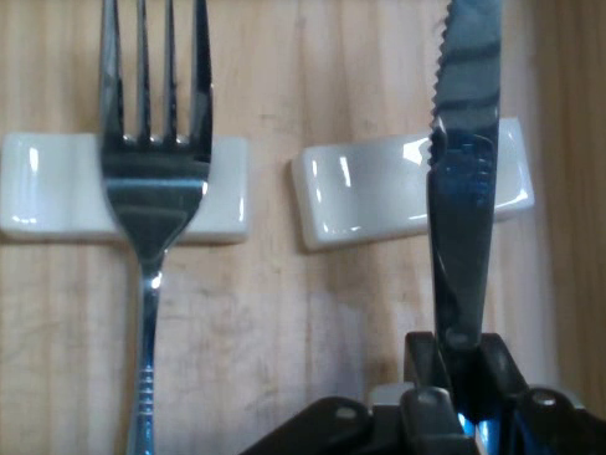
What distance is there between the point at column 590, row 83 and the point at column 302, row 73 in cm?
9.9cm

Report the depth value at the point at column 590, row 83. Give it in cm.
26.1cm

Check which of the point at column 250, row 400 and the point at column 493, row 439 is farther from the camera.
the point at column 250, row 400

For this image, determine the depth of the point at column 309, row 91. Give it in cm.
26.2cm

